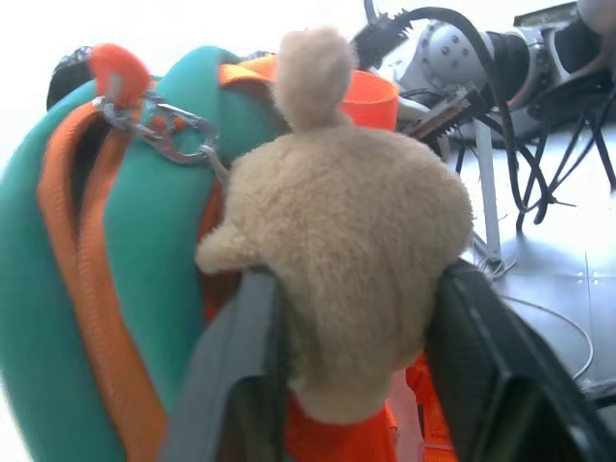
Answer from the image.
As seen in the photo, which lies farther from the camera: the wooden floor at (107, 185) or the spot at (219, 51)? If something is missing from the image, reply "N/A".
N/A
